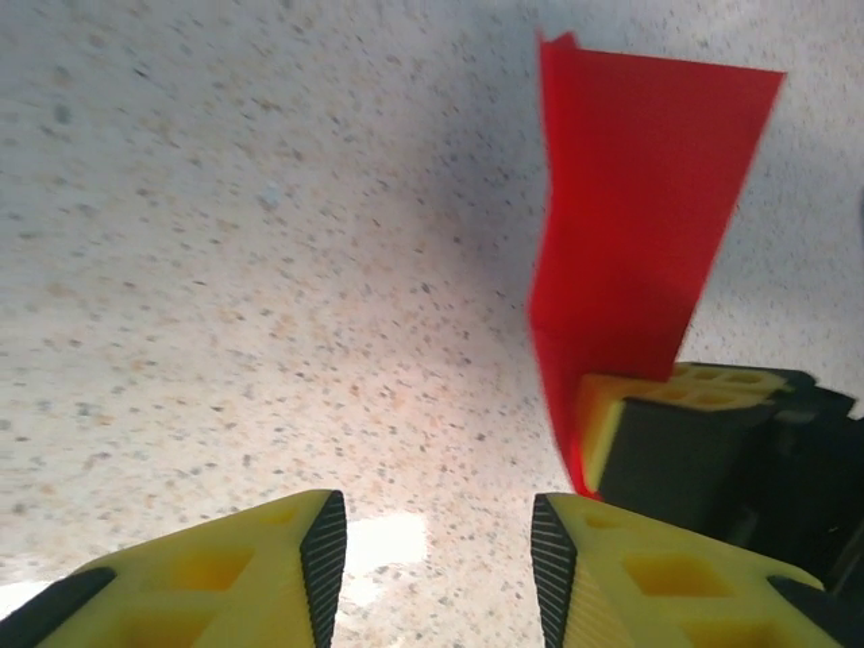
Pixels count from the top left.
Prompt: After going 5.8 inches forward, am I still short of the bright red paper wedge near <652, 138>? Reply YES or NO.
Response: NO.

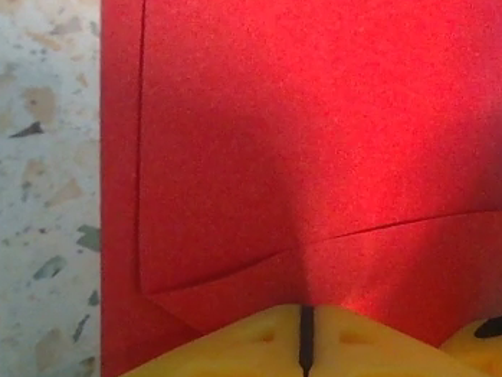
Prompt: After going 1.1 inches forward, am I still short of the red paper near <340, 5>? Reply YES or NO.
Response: NO.

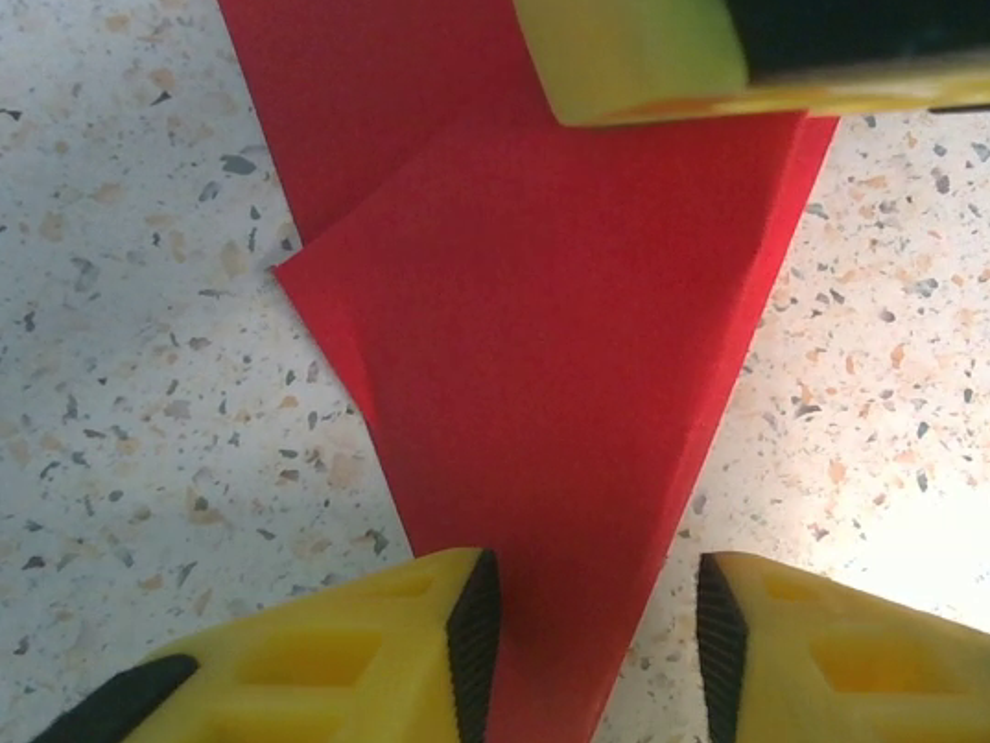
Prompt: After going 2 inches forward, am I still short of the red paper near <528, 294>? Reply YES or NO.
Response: NO.

